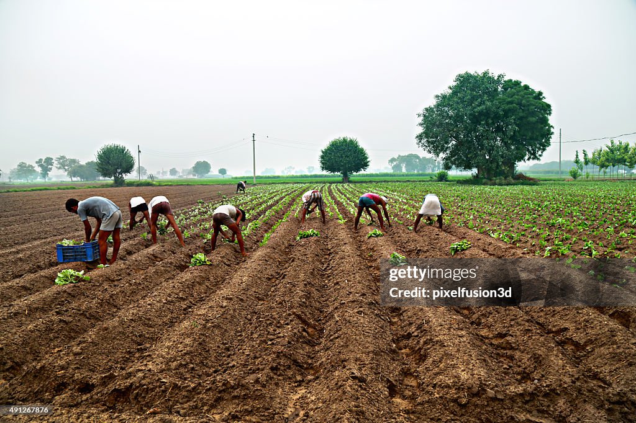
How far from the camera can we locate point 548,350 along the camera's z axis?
475 centimetres

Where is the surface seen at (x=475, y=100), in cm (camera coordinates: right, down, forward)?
(1952, -1375, 4428)

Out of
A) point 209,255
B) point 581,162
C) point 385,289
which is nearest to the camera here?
point 385,289

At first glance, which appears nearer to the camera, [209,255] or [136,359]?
[136,359]

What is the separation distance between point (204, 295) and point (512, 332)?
5.49 m

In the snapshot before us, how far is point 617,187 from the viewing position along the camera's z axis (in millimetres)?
33875

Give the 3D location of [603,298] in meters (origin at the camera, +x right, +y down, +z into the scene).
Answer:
(4.95, 1.50, 6.20)

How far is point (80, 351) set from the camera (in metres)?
4.84

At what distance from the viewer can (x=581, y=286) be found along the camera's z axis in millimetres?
6621

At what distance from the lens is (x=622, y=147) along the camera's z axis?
63.7 m

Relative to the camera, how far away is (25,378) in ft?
14.8

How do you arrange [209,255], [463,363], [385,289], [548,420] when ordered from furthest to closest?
[209,255] → [385,289] → [463,363] → [548,420]

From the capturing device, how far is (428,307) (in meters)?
6.22

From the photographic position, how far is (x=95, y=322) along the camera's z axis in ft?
19.4

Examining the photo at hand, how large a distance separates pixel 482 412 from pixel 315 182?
7140cm

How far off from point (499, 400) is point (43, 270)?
10.3m

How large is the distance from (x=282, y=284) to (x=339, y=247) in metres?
3.48

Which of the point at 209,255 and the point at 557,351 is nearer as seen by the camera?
the point at 557,351

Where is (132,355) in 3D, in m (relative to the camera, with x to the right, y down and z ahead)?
(-2.58, 2.00, 4.97)

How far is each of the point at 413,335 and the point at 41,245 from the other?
12.0 meters

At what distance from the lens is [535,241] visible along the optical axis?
32.5ft

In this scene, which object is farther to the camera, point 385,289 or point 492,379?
point 385,289

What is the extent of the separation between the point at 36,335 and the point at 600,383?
24.7 feet
